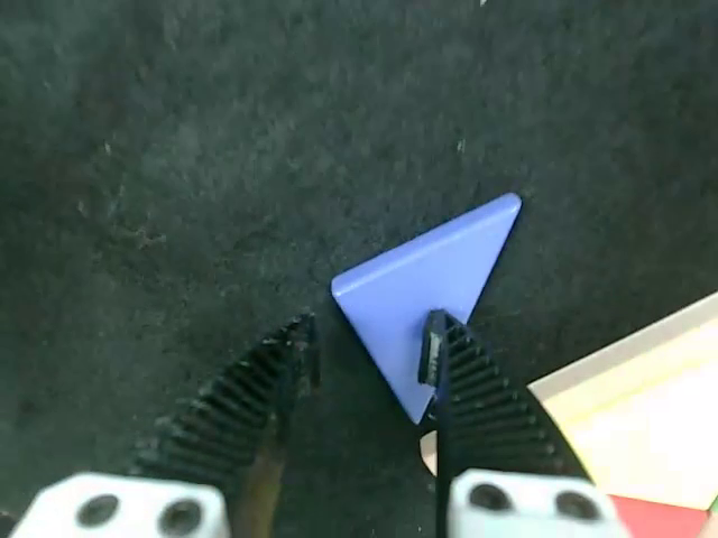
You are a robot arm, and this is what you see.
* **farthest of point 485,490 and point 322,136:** point 322,136
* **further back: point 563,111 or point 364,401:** point 364,401
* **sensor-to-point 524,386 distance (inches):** 4.0
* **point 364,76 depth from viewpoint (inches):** 4.4
